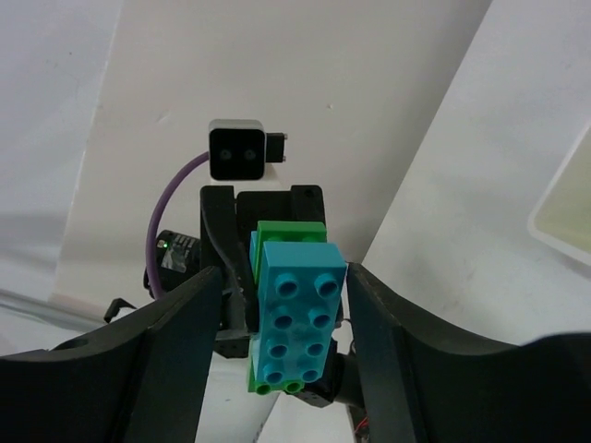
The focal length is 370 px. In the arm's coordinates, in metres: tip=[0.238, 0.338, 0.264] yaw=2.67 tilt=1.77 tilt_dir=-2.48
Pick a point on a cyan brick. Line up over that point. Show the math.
Cyan brick: pixel (300, 324)
Spot straight below the gripper: right of the picture
Offset right in the picture ≈ -0.017 m
Offset up in the picture ≈ -0.006 m
Picture right, in the arm's axes = (cos(yaw), sin(yaw)) = (cos(2.67), sin(2.67)) = (-0.891, 0.454)
Picture up, in the arm's axes = (-sin(yaw), cos(yaw)) = (-0.454, -0.891)
Move = offset right × picture right + offset up × picture up = -0.017 × (-0.891, 0.454) + (-0.006) × (-0.454, -0.891) = (0.018, -0.002) m
Target = tip + move = (0.238, 0.338) + (0.018, -0.002) = (0.256, 0.336) m
Length of the move = √(0.018² + (-0.002)²) = 0.018 m
Lined up already (within 0.02 m)? 0.018 < 0.02, so yes
